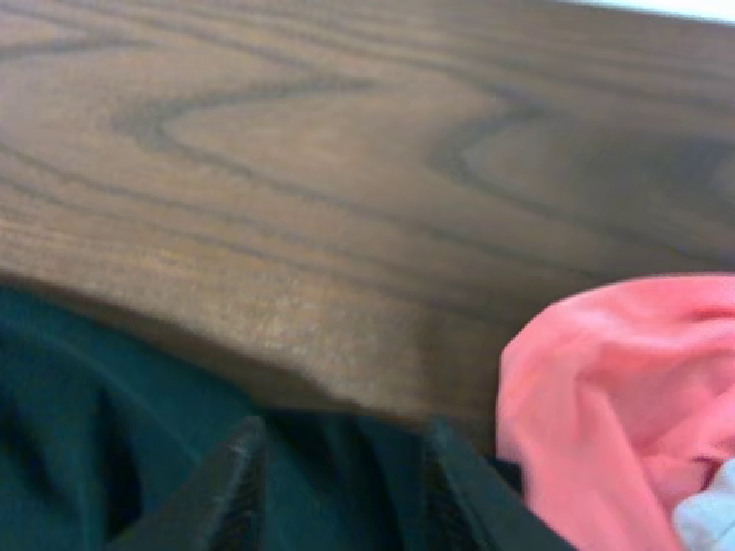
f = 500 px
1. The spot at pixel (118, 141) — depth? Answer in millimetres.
213 millimetres
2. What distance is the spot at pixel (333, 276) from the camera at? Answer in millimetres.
192 millimetres
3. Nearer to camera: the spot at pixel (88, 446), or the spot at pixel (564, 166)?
the spot at pixel (88, 446)
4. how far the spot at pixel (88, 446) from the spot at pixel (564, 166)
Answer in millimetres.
207 millimetres
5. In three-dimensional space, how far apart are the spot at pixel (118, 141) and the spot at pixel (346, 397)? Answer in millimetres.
149 millimetres
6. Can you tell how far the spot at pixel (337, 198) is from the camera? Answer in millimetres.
202 millimetres
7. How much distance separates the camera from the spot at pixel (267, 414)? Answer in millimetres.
166 millimetres
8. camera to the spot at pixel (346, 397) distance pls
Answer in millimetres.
178 millimetres
